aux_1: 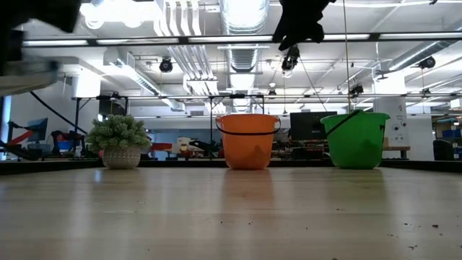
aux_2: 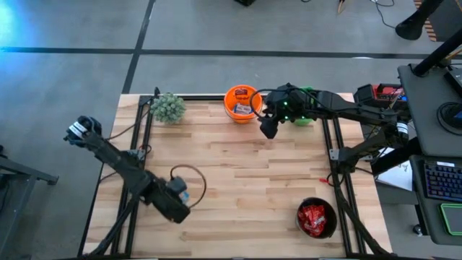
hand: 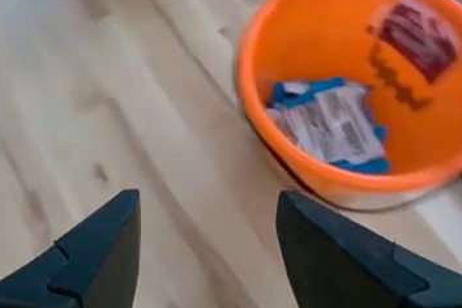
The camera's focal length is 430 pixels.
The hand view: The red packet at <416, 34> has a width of 3.8 cm.
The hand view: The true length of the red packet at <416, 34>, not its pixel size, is 6.0 cm.
